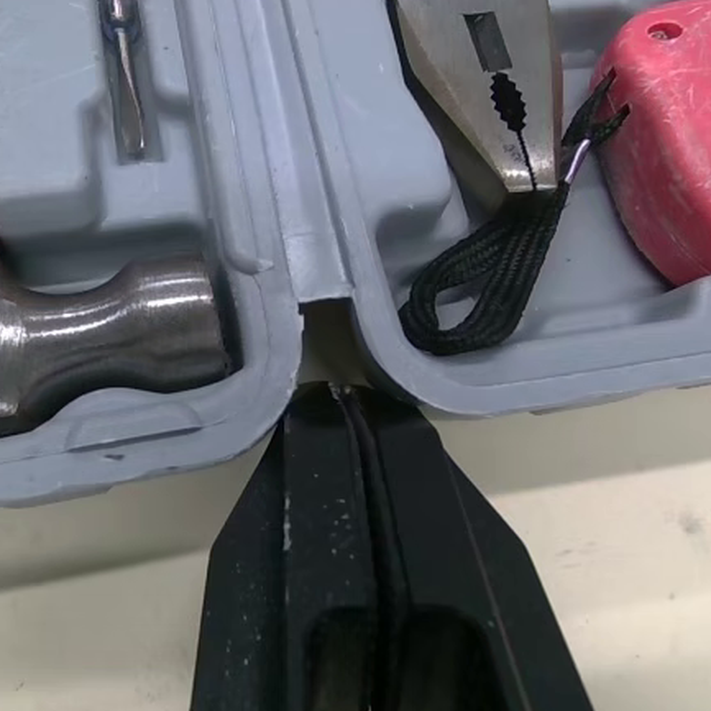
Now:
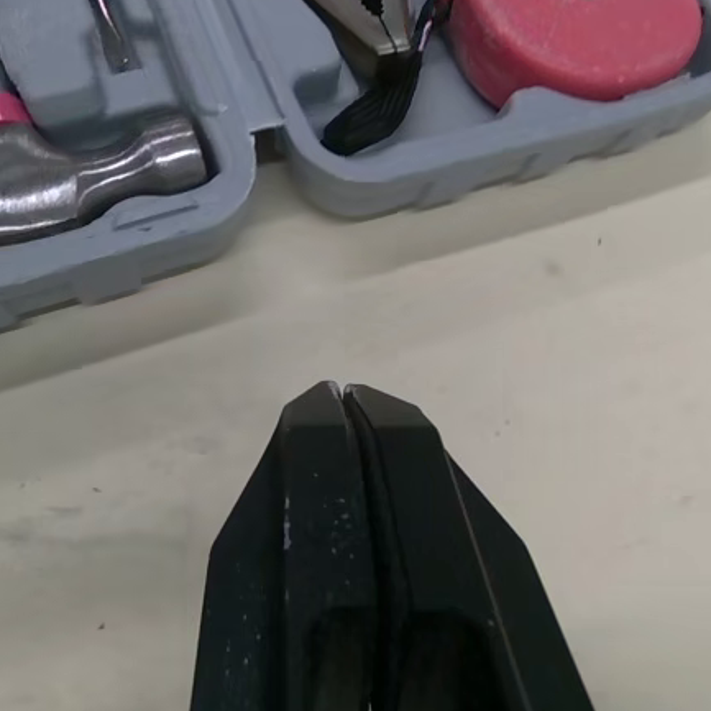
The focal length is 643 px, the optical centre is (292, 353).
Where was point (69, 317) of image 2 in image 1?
[1, 529]
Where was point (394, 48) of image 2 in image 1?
[533, 183]
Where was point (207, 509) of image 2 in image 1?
out of view
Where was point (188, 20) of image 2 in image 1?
[235, 106]
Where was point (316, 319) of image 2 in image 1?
hidden
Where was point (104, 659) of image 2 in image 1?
out of view
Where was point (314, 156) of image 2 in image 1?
[389, 358]
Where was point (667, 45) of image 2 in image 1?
out of view
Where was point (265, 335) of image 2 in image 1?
hidden
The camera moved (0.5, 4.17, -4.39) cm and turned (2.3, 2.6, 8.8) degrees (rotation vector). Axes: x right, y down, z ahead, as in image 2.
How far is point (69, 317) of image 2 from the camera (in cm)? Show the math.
Same point in image 1: (1, 529)
Lens distortion: small
With the camera's turn undone = (1, 529) rotated by (-2.3, -2.6, -8.8) degrees = (-5, 608)
Disparity in y = 608 - 317 = 291 px
Pixels from centre = 608 - 353 = 255 px
Depth = (focal length * move down - pixels from centre * move ahead) / disparity = (643 * 4.17 - 255 * (-4.39)) / 291 = (2681.31 - (-1119.45)) / 291 = 3800.76 / 291 = 13.1 cm
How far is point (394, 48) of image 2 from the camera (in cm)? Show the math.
Same point in image 1: (533, 183)
Lens distortion: small
With the camera's turn undone = (533, 183) rotated by (-2.3, -2.6, -8.8) degrees = (472, 181)
Disparity in y = 181 - 48 = 133 px
Pixels from centre = 181 - 353 = -172 px
Depth = (focal length * move down - pixels from centre * move ahead) / disparity = (643 * 4.17 - (-172) * (-4.39)) / 133 = (2681.31 - 755.08) / 133 = 1926.23 / 133 = 14.5 cm
